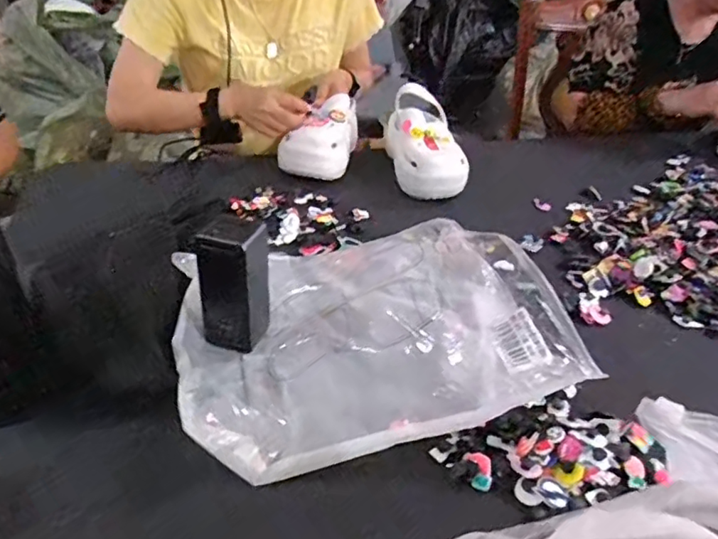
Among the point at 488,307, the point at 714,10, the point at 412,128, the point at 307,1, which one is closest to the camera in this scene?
the point at 488,307

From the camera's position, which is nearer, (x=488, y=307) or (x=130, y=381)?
(x=130, y=381)

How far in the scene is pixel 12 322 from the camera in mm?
487

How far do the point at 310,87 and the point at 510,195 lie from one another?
2.165 ft

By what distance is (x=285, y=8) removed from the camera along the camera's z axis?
971 millimetres

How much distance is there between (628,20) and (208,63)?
2.786 ft

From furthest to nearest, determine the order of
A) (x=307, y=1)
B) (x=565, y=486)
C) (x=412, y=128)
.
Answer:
1. (x=307, y=1)
2. (x=412, y=128)
3. (x=565, y=486)

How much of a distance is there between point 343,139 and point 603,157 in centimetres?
65.0

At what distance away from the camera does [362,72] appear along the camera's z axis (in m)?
1.114

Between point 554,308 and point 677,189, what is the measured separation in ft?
1.970

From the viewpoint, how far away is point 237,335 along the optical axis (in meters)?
0.548

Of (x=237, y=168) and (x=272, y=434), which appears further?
(x=237, y=168)

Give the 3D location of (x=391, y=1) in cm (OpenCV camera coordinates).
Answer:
(14.4, -119.6, 248.9)

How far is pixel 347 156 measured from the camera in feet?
2.930

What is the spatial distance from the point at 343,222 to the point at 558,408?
0.394 metres

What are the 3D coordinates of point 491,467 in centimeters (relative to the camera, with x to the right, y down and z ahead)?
(10.9, 16.3, 45.9)

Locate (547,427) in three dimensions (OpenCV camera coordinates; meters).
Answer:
(0.163, 0.136, 0.482)

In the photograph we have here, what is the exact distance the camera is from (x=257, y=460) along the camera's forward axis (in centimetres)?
45.0

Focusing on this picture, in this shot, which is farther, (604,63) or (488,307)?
(604,63)

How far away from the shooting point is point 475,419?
0.460 meters

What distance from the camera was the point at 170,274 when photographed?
0.624 m

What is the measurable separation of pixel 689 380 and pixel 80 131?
1.235 metres

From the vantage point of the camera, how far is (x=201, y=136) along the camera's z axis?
0.951m
